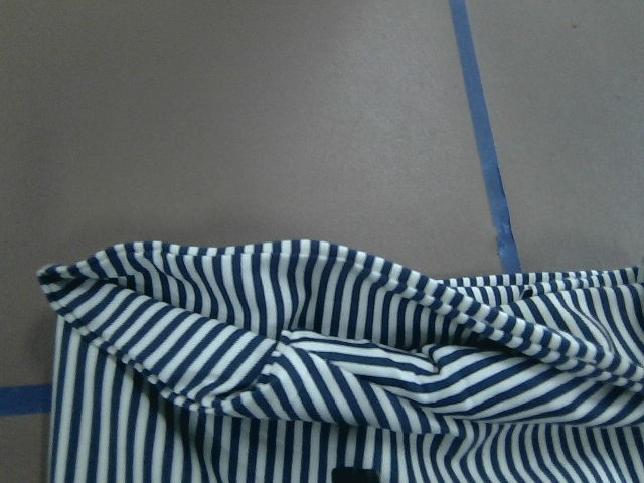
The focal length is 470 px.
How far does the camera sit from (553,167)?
0.799ft

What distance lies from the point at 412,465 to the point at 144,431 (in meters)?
0.10

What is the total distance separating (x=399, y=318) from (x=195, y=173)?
109 mm

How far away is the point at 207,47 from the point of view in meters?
0.23

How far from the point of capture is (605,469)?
19.7cm

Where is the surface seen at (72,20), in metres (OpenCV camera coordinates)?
(-0.118, -0.106, 0.220)

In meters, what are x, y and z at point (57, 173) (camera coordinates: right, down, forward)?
(-0.112, -0.030, 0.199)

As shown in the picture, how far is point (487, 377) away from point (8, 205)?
0.668ft

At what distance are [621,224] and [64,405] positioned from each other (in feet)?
0.87

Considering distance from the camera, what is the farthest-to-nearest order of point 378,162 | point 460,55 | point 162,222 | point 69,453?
point 460,55
point 378,162
point 162,222
point 69,453

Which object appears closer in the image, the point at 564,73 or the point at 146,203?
the point at 146,203

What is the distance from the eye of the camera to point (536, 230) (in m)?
0.23

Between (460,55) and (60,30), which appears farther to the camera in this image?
(460,55)

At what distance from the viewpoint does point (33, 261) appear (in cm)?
18.7

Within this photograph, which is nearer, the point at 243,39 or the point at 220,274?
the point at 220,274

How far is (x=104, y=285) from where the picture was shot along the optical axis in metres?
0.18

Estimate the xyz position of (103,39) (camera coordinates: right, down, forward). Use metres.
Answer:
(-0.103, -0.096, 0.220)

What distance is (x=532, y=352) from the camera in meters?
0.18

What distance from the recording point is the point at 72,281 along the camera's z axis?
0.17m

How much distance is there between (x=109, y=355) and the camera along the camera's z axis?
0.563ft

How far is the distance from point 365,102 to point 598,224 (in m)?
0.13

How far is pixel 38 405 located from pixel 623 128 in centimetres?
31.2

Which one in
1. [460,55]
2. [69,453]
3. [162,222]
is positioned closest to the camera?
[69,453]
